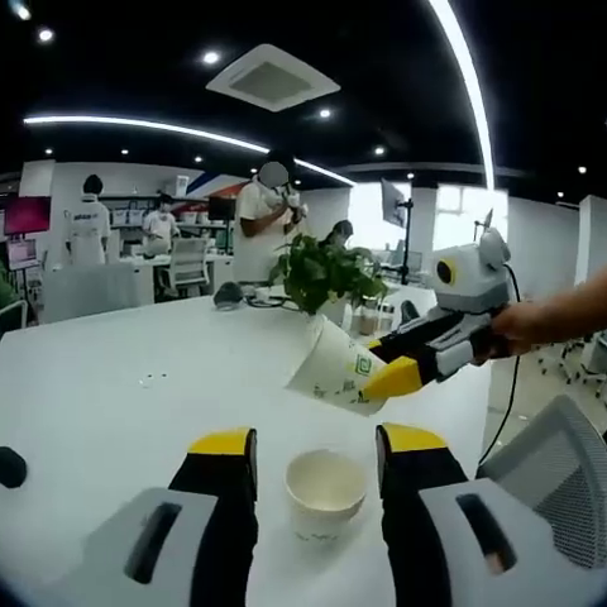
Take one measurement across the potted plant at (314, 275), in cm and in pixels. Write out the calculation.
Physical size ≈ 36.3 cm
Edges: (276, 265), (382, 294)
Size in pixels = √((382 − 276)² + (294 − 265)²) = 110 px
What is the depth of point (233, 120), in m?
3.25
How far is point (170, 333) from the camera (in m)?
0.74
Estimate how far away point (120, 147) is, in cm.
317.7
